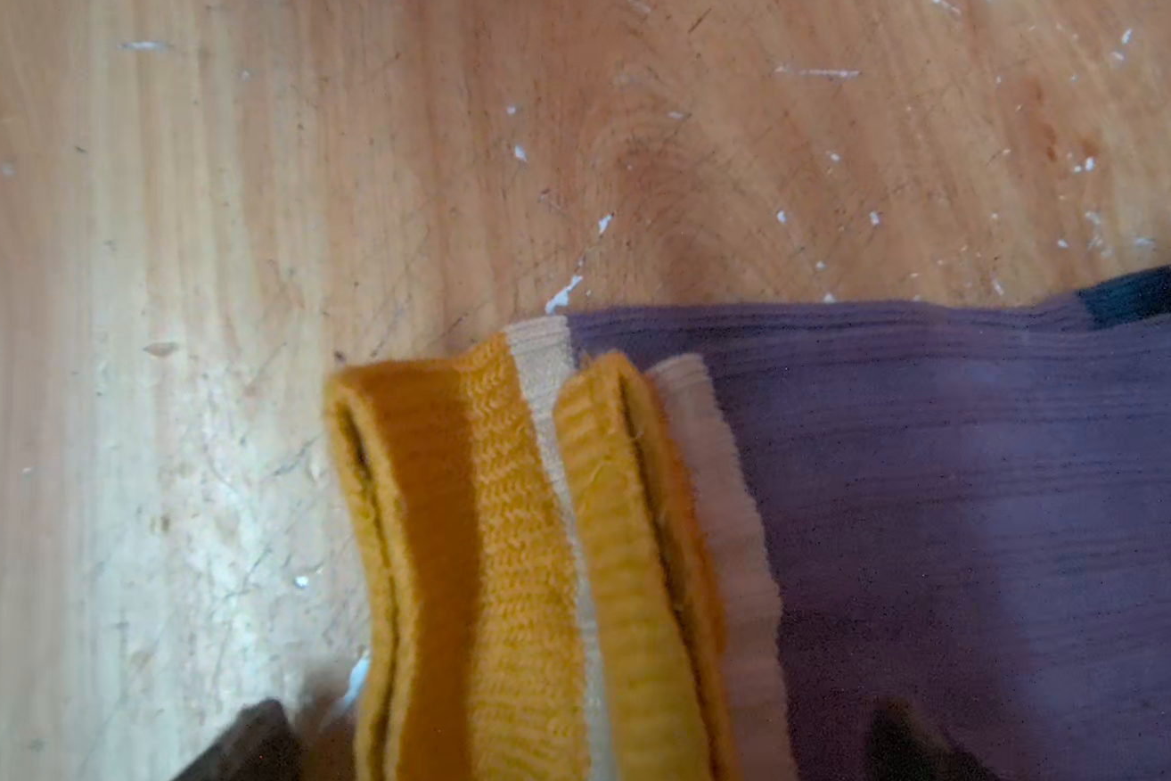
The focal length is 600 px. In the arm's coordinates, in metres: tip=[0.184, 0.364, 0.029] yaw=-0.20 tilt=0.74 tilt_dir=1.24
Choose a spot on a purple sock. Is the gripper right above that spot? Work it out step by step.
Purple sock: at (1044, 534)
Where the gripper would land: (575, 728)
Error right in the image ≈ 0.095 m
Error up in the image ≈ 0.028 m
Image right, in the arm's axes = (cos(yaw), sin(yaw)) = (cos(-0.20), sin(-0.20)) = (0.980, -0.199)
Image up, in the arm's axes = (-sin(yaw), cos(yaw)) = (0.199, 0.980)
Move = error right × image right + error up × image up = 0.095 × (0.980, -0.199) + 0.028 × (0.199, 0.980) = (0.099, 0.009) m
New position = tip + move = (0.184, 0.364) + (0.099, 0.009) = (0.283, 0.373) m
Distance to move = √(0.099² + 0.009²) = 0.099 m
Lined up (within 0.02 m)? 0.099 ≥ 0.02, so no
